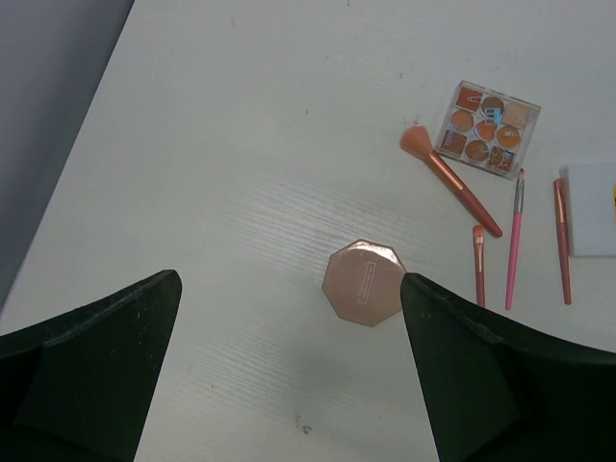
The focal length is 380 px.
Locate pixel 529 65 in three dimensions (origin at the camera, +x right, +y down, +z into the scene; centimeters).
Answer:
(19.6, -14.9, 32.3)

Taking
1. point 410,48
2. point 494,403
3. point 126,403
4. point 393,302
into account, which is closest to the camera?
point 494,403

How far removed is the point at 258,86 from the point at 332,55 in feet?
0.236

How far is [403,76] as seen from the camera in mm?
329

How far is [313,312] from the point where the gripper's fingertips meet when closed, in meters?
0.170

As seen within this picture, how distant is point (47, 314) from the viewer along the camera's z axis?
326 millimetres

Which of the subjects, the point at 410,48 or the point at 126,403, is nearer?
the point at 126,403

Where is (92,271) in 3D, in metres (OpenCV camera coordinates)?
(-0.185, 0.030, 0.327)

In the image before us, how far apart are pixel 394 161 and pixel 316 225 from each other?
0.087 metres

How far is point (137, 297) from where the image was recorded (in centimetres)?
11.3

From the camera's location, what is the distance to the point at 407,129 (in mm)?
320

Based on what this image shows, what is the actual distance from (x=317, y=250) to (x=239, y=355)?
4.28 inches

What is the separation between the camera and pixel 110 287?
0.325 meters

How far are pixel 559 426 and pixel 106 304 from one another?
107 mm

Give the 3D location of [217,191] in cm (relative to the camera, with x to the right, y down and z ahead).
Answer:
(-7.6, -4.0, 32.8)

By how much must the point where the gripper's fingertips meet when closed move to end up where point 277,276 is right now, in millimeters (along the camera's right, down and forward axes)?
(-17, 16, 168)

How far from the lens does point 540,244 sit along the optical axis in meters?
0.307

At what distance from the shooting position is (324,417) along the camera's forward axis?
0.994ft

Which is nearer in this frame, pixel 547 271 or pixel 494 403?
pixel 494 403

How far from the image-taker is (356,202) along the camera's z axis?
0.320m

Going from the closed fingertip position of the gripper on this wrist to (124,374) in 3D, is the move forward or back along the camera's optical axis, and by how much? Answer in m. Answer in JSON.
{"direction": "back", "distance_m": 0.044}

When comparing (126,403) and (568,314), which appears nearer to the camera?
(126,403)

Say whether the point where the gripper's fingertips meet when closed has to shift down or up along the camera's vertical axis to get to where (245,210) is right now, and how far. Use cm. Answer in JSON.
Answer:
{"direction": "up", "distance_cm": 4.0}

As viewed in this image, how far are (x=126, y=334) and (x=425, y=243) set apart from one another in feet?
0.844

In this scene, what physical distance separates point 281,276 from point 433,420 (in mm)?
213

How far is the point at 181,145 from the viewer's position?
33.5 centimetres

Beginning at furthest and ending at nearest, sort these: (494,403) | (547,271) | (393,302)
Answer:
(547,271) → (393,302) → (494,403)
